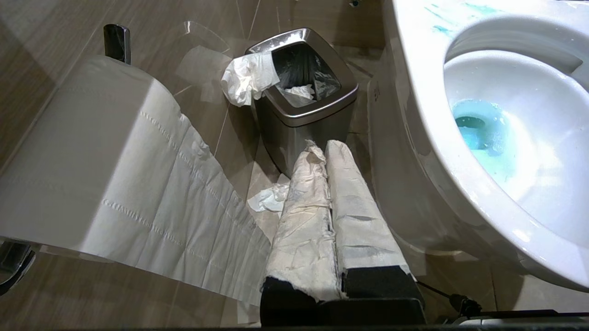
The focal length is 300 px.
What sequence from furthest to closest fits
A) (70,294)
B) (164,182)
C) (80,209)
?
1. (70,294)
2. (164,182)
3. (80,209)

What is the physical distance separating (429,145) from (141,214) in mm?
339

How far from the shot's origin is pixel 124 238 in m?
0.16

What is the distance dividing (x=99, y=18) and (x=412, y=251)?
2.355 ft

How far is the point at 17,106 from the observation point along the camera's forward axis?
0.19 meters

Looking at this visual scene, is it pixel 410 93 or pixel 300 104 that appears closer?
pixel 410 93

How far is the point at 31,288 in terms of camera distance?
21.0 cm

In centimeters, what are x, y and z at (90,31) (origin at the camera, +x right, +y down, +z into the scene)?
(-16.6, -11.2, 24.2)

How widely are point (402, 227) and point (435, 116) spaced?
0.31 meters

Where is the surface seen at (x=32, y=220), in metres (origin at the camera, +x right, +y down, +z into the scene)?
(-0.120, 0.024, 0.136)

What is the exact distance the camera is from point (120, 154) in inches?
6.34

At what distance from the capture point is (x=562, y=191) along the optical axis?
0.47 meters

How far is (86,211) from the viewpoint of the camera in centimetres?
14.6

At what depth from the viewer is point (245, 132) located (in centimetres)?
73.5

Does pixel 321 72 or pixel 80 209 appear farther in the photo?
pixel 321 72

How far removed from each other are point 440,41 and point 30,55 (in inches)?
19.51

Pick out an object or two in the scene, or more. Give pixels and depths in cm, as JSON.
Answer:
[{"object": "steel bin", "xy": [318, 110], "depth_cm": 55.4}]

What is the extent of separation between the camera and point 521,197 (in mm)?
494
